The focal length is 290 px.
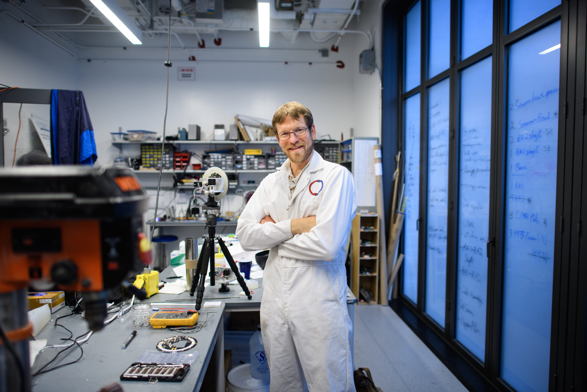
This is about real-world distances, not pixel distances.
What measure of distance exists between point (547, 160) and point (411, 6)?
2.54 meters

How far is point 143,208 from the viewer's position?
596 millimetres

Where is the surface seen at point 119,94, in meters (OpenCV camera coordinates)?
(-2.79, -1.62, 4.72)

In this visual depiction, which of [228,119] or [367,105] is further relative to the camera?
[228,119]

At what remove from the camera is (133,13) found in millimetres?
3676

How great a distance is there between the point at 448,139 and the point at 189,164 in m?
3.56

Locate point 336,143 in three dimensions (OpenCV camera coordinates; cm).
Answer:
(64, -79, 439)

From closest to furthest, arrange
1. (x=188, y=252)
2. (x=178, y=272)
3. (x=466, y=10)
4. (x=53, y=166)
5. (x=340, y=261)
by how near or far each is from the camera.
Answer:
(x=53, y=166) < (x=340, y=261) < (x=188, y=252) < (x=178, y=272) < (x=466, y=10)

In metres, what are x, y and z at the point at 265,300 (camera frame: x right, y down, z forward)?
(-0.12, 0.47, 1.33)

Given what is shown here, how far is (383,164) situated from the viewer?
11.5 feet

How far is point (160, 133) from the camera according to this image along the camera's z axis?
4.70m

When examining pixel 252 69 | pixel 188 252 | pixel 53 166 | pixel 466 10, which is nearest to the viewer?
pixel 53 166

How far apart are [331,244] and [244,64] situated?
4.38m

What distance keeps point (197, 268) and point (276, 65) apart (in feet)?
13.6

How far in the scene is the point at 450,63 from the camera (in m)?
2.46

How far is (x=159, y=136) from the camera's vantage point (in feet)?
15.4

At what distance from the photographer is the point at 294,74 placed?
15.9 ft

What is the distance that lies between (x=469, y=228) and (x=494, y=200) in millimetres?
413

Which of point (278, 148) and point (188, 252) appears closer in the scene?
point (188, 252)

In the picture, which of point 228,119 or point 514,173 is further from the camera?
point 228,119

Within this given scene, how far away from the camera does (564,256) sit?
4.75 ft

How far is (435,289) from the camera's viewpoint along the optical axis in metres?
2.76

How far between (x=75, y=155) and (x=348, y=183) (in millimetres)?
2362
